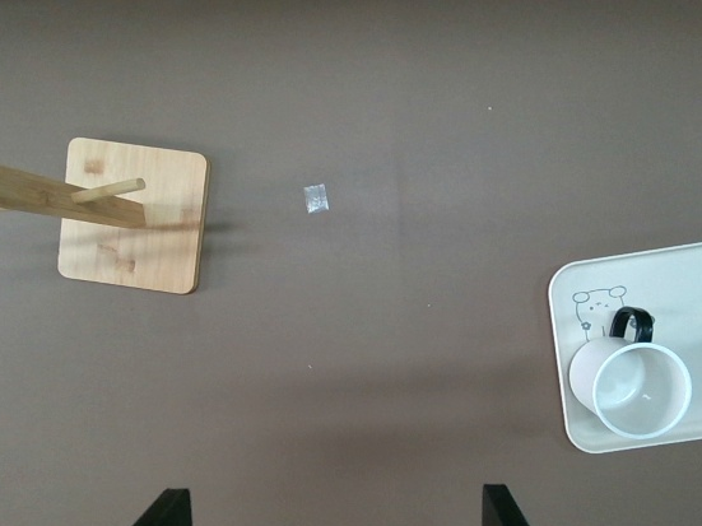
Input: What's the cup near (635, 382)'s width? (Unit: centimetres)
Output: Approximately 11.6 cm.
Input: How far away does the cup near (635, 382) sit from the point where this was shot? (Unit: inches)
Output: Approximately 21.9 in.
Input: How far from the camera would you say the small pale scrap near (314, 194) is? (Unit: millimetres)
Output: Approximately 556 mm.
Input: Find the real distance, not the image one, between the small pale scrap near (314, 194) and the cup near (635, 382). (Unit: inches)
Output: Approximately 16.6 in.
